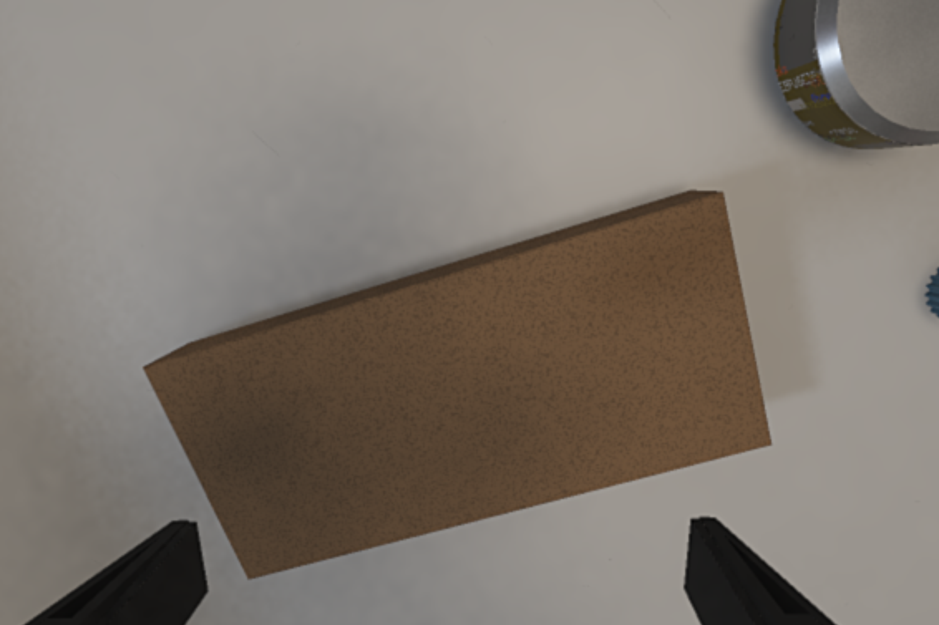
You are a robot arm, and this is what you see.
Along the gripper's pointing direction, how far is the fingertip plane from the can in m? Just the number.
0.089

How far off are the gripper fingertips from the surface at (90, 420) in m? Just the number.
0.222

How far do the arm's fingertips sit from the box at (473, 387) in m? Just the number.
0.094

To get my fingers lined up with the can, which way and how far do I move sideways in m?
right by 0.141

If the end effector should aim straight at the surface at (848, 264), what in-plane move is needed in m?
right by 0.161 / up by 0.041

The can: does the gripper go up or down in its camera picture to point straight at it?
up

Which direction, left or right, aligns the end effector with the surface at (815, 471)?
right

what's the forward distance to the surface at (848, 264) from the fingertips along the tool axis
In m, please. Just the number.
0.125

